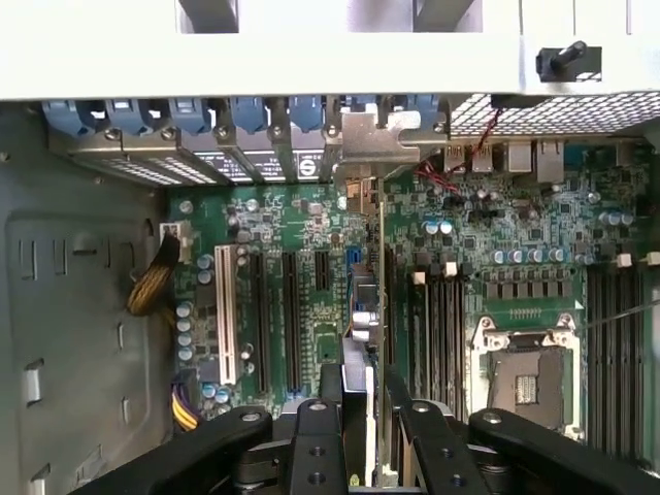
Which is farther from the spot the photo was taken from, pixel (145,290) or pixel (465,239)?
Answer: Pixel (465,239)
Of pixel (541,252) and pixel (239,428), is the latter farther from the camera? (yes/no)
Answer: No
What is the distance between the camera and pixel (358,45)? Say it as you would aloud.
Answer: Eleven centimetres
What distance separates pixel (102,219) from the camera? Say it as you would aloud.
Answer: Nineteen centimetres
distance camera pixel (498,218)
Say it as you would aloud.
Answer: Twenty-seven centimetres
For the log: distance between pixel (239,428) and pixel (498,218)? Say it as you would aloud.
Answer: Twenty-three centimetres
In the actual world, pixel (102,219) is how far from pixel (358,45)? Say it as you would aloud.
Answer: Fourteen centimetres
